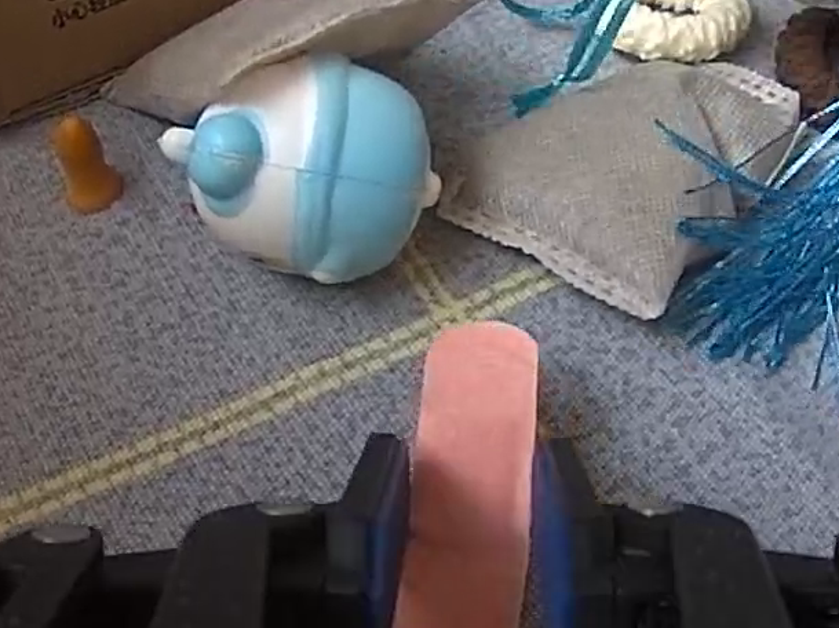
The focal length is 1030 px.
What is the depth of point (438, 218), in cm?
23.7
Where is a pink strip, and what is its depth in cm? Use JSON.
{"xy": [463, 506], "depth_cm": 15.5}
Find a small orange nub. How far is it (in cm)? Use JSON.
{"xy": [87, 163], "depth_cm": 22.2}
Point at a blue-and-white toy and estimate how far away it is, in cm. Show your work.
Location: (314, 175)
Opposite edges: (207, 231), (422, 110)
Size in pixels = √((422 - 207)² + (231 - 110)²) = 247 px
Actual size ≈ 4.9 cm
Depth = focal length × actual size / size in pixels = 1030 × 4.9 / 247 = 20.4 cm
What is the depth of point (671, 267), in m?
0.205
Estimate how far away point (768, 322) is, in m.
0.218
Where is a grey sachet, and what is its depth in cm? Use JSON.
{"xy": [609, 175], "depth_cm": 21.8}
